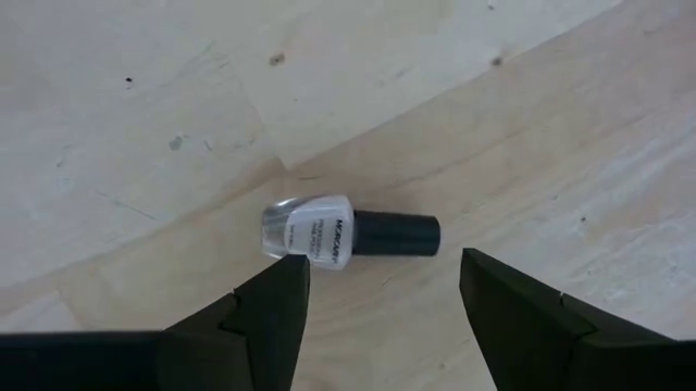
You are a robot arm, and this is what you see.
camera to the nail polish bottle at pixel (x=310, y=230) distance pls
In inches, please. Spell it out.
five inches
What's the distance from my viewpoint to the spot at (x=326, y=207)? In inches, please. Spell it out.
five inches
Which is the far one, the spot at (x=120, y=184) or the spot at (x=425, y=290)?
the spot at (x=425, y=290)
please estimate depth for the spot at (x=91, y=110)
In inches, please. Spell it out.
five inches
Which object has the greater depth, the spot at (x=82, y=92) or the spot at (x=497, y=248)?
the spot at (x=497, y=248)
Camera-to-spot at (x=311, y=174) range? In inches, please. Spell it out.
five inches
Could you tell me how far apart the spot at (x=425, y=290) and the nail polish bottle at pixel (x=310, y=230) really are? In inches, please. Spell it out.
two inches
